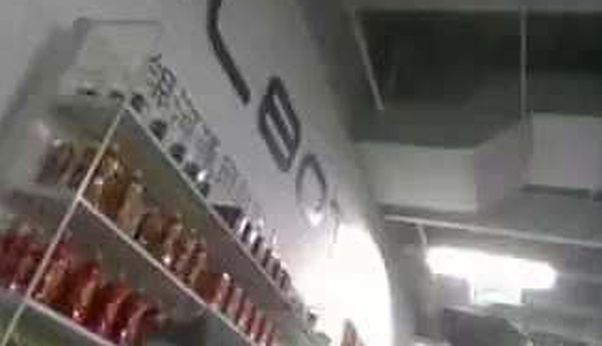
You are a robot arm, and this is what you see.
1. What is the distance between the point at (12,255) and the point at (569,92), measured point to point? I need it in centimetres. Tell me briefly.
The distance separating the point at (12,255) and the point at (569,92) is roughly 458 cm.
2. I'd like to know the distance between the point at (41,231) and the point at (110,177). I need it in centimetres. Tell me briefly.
The distance from the point at (41,231) to the point at (110,177) is 29 cm.
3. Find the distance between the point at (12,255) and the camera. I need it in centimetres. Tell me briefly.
In camera coordinates, the point at (12,255) has a depth of 198 cm.
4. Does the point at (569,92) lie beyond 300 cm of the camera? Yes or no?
yes
